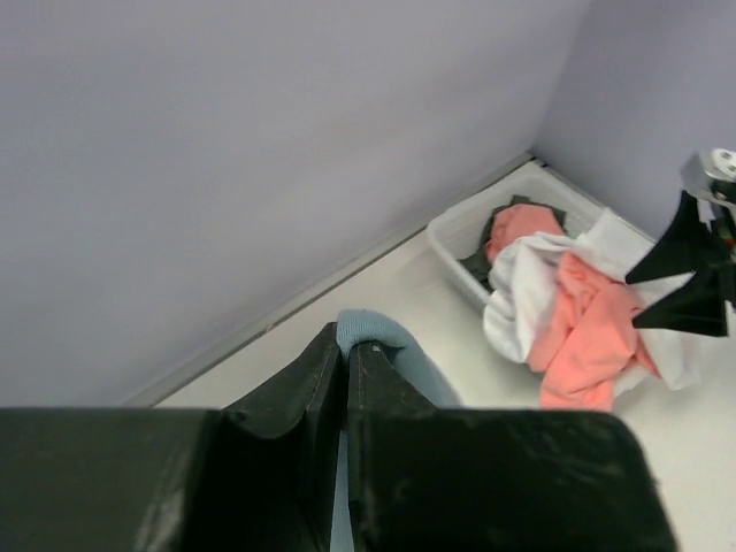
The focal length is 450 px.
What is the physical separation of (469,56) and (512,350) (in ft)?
1.362

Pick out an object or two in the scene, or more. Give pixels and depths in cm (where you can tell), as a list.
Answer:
- dark t-shirt (474, 265)
- blue cloth (381, 334): 13.1 cm

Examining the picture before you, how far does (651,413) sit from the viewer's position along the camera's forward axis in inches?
25.00

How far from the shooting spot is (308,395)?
8.7cm

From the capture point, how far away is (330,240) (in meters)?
0.707

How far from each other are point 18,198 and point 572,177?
3.068 ft

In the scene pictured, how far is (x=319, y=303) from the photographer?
729 millimetres

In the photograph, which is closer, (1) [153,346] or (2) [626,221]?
(1) [153,346]

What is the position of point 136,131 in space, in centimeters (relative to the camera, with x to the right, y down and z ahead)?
(-20.0, -13.3, 39.1)

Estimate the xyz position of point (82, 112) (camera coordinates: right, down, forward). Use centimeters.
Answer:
(-22.4, -13.6, 35.3)

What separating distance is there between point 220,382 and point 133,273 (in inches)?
8.90

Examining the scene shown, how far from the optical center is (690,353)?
54.7 cm

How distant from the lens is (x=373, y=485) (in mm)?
30

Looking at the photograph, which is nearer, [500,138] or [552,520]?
[552,520]

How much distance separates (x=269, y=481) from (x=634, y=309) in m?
0.568

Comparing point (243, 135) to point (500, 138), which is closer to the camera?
point (243, 135)

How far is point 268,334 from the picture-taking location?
69.5cm

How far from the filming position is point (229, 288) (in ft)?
2.031
